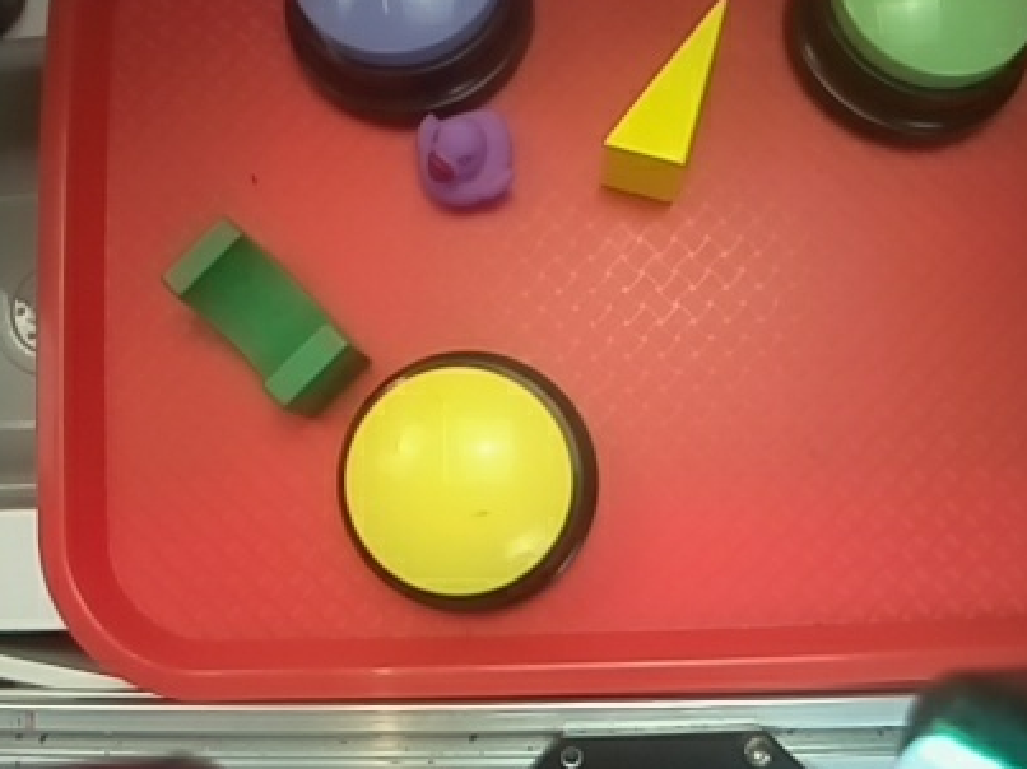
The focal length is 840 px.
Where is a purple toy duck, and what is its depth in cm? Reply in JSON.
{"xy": [467, 156], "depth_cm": 26.6}
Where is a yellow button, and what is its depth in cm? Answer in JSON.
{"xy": [467, 474], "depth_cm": 25.5}
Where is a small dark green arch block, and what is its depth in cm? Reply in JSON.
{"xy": [261, 311], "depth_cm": 27.6}
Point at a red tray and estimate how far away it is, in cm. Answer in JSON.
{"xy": [913, 497], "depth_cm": 28.7}
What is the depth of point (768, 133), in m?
0.289
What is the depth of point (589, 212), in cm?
28.9
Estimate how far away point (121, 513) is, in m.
0.290
